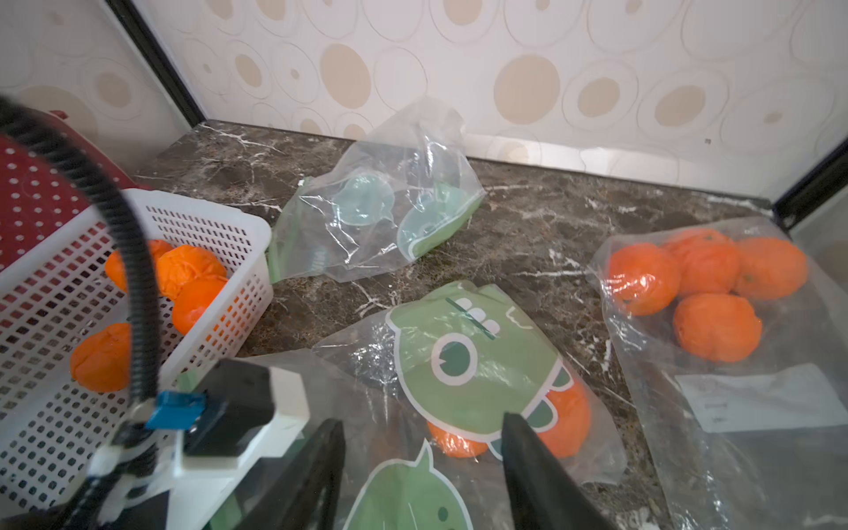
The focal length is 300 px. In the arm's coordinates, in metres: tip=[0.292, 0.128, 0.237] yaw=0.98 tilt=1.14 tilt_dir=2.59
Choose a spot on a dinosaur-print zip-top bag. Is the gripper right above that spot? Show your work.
Dinosaur-print zip-top bag: at (463, 367)
Going straight down, the gripper lands at: (441, 483)
Error right in the picture ≈ 0.022 m
Error up in the picture ≈ 0.079 m
Picture right, in the arm's axes = (cos(yaw), sin(yaw)) = (cos(0.98), sin(0.98)) = (0.557, 0.830)
Picture up, in the arm's axes = (-sin(yaw), cos(yaw)) = (-0.830, 0.557)
Move = error right * picture right + error up * picture up = 0.022 * (0.557, 0.830) + 0.079 * (-0.830, 0.557) = (-0.053, 0.062) m
New position = tip + move = (0.292, 0.128) + (-0.053, 0.062) = (0.239, 0.190) m
Length of the move = sqrt((-0.053)^2 + 0.062^2) = 0.082 m
Lined up (within 0.02 m)? 0.082 >= 0.02, so no
